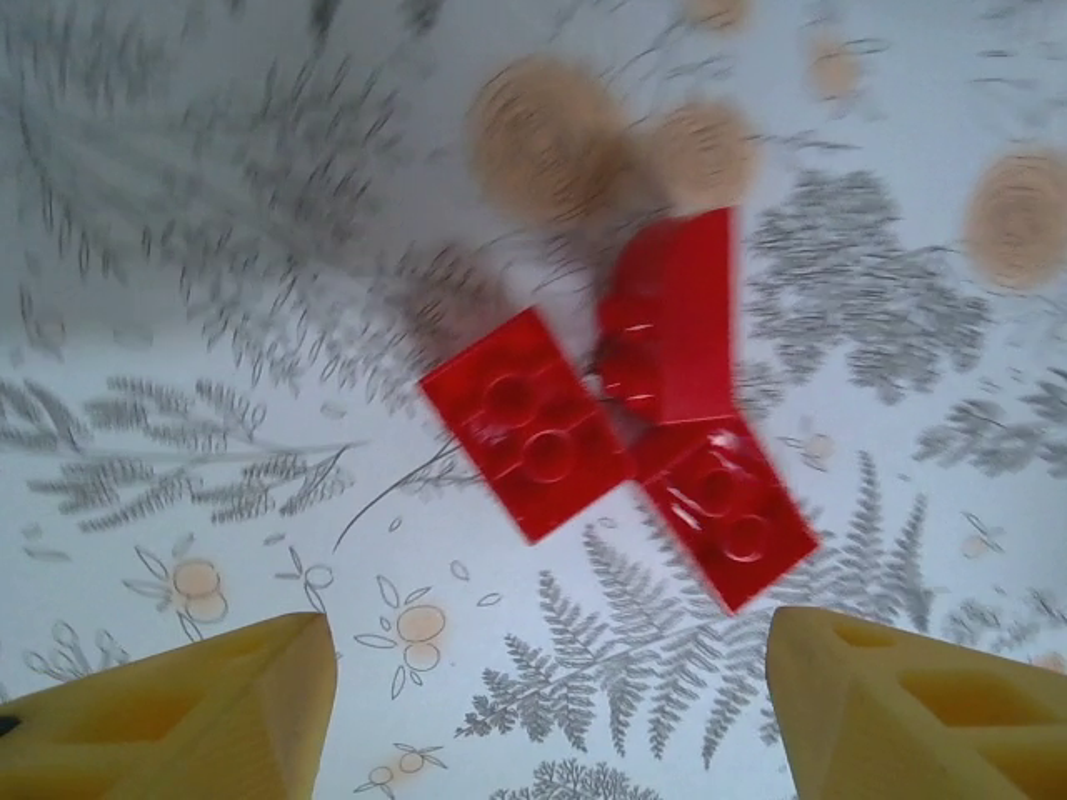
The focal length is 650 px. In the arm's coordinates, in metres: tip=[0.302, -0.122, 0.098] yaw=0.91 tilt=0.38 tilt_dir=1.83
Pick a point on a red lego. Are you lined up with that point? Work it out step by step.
Red lego: at (509, 395)
Where the gripper would land: (476, 485)
Gap right in the picture ≈ 0.005 m
Gap up in the picture ≈ 0.026 m
Picture right, in the arm's axes = (cos(yaw), sin(yaw)) = (cos(0.91), sin(0.91)) = (0.614, 0.790)
Picture up, in the arm's axes = (-sin(yaw), cos(yaw)) = (-0.790, 0.614)
Move = gap right · picture right + gap up · picture up = 0.005 · (0.614, 0.790) + 0.026 · (-0.790, 0.614) = (-0.017, 0.020) m
Goal = tip + move = (0.302, -0.122) + (-0.017, 0.020) = (0.285, -0.102) m
Distance to move = √((-0.017)² + 0.020²) = 0.026 m
Lined up (within 0.02 m)? 0.026 ≥ 0.02, so no
